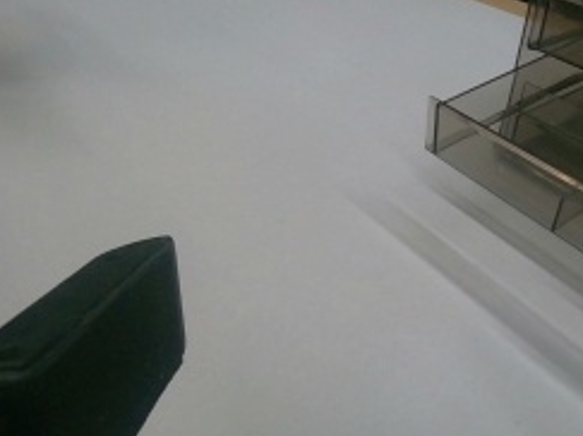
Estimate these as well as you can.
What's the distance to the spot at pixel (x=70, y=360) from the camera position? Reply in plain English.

2.6 in.

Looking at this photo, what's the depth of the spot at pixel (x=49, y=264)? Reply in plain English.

Roughly 10.0 in.

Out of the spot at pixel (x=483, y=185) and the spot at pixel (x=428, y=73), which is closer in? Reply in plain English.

The spot at pixel (x=483, y=185).

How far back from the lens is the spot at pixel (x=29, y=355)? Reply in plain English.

It's roughly 2.4 in from the lens.

